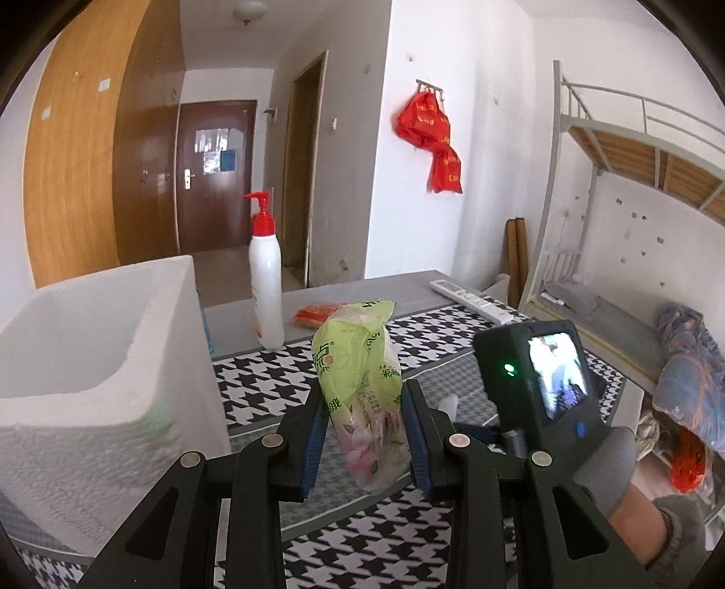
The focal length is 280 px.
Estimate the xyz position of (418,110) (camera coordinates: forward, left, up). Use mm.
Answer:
(1102, -267, 1019)

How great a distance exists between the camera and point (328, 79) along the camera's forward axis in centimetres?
143.9

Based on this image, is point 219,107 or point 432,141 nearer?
point 432,141

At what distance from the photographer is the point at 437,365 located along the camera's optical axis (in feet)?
1.15

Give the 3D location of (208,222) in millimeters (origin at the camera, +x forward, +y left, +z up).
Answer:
(3071, 2020, 1196)

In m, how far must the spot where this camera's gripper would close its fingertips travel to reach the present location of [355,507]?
0.12

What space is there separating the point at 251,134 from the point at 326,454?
3.83m

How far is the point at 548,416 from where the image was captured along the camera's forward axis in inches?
3.92

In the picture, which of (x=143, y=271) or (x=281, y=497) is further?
(x=143, y=271)

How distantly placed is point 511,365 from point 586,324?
4.942 feet

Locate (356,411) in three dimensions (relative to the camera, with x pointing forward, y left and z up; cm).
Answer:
(9.7, 0.3, -3.5)

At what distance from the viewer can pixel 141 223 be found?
185.0 cm

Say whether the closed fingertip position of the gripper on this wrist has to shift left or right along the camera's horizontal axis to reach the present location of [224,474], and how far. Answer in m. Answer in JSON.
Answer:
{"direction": "left", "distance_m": 0.041}

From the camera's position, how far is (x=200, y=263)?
9.216 ft

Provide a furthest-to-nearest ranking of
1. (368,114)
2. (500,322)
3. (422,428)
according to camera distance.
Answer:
(368,114) → (500,322) → (422,428)

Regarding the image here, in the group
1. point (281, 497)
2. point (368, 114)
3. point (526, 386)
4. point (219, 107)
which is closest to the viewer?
point (281, 497)

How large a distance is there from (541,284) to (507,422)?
161.6 cm

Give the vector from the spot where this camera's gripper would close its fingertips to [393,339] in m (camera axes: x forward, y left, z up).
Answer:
(0.270, -0.043, -0.001)

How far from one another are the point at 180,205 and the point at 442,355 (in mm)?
3693

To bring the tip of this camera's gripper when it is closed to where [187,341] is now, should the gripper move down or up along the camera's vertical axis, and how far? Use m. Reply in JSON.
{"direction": "up", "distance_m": 0.020}

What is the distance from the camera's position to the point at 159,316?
0.10 meters

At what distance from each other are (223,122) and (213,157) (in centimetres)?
49.6

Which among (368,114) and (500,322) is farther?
(368,114)

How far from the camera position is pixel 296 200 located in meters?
2.52

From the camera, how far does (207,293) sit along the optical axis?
2.15 m

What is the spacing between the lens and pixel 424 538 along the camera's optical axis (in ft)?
0.51
